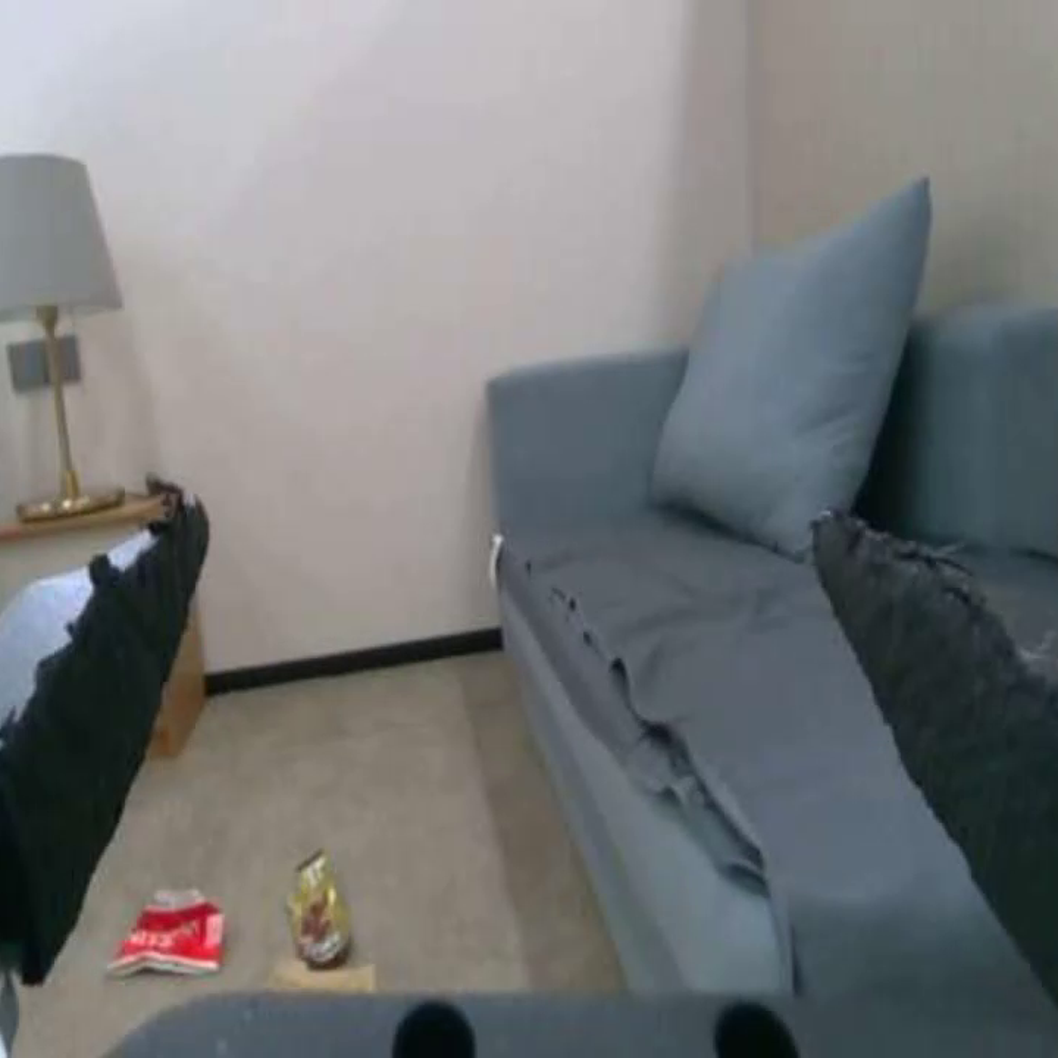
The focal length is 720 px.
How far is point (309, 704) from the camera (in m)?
1.797
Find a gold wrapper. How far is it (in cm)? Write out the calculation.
Location: (318, 913)
Edge pixels: (288, 916), (345, 905)
Size in the image = sqrt((345 - 288)^2 + (916 - 905)^2) = 58 px
True size: about 8.8 cm
Depth = focal length * true size / size in the image = 720 * 8.8 / 58 = 109.2 cm
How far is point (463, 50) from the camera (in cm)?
180.2
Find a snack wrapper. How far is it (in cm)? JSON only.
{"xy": [175, 938], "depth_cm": 104.1}
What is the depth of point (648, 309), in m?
1.914
